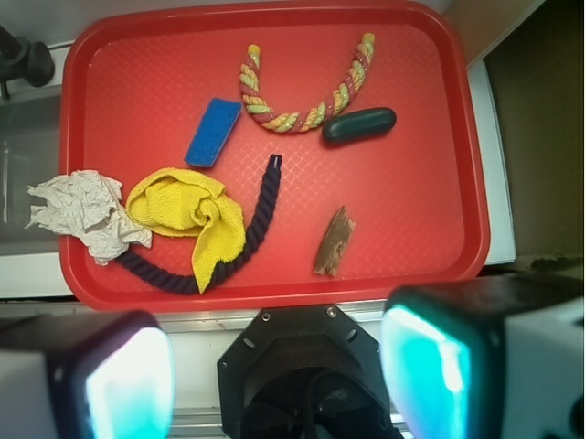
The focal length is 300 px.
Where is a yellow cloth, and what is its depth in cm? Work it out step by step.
Location: (187, 210)
Edges: (152, 174), (232, 260)
Apparent size = √((232 − 152)² + (260 − 174)²) = 117 px
Physical size ≈ 10.6 cm
Distance = focal length × physical size / apparent size = 300 × 10.6 / 117 = 27.2 cm
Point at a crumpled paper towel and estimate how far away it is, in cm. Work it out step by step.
Location: (81, 214)
Edges: (78, 238), (109, 178)
Apparent size = √((109 − 78)² + (238 − 178)²) = 68 px
Physical size ≈ 6.2 cm
Distance = focal length × physical size / apparent size = 300 × 6.2 / 68 = 27.4 cm
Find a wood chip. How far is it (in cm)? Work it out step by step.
Location: (335, 241)
Edges: (323, 237), (346, 246)
Apparent size = √((346 − 323)² + (246 − 237)²) = 25 px
Physical size ≈ 2.2 cm
Distance = focal length × physical size / apparent size = 300 × 2.2 / 25 = 26.4 cm
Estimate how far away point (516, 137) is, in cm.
29.5
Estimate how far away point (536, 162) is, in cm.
27.7
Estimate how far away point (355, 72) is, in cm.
29.8
